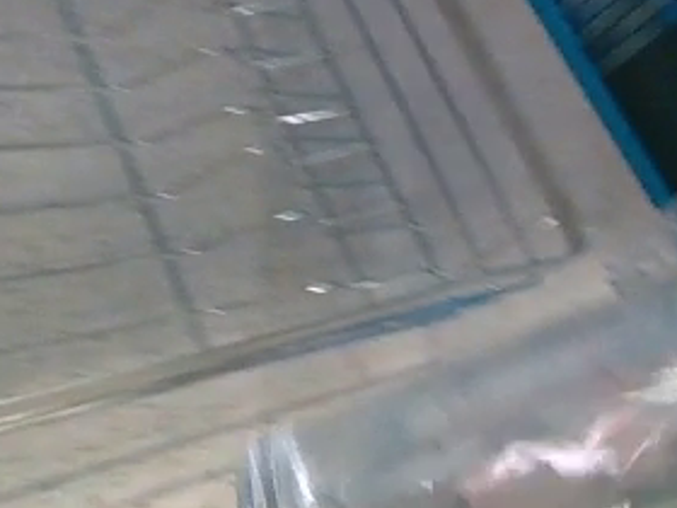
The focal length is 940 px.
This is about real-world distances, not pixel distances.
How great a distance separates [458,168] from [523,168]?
79 mm

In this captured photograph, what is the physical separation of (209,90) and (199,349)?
163mm

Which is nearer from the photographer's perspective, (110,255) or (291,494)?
(291,494)

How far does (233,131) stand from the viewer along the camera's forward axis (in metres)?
0.54

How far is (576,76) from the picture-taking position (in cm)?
85.2

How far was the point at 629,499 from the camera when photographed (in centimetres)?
19.0

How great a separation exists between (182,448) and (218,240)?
11.5 centimetres

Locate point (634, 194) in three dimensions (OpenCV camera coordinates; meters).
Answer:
(0.256, -0.051, 0.792)

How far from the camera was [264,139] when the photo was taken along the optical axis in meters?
0.55

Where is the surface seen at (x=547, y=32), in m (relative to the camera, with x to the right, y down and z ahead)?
(0.192, -0.203, 0.844)

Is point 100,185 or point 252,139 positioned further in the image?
point 252,139

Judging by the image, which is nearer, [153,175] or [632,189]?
[153,175]

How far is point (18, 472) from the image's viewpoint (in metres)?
0.37

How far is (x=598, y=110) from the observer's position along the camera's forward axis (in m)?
0.84

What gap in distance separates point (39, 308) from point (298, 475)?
0.763 ft

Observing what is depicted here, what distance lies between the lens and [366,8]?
681 mm

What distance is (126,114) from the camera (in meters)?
0.49

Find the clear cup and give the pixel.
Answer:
(596,482)
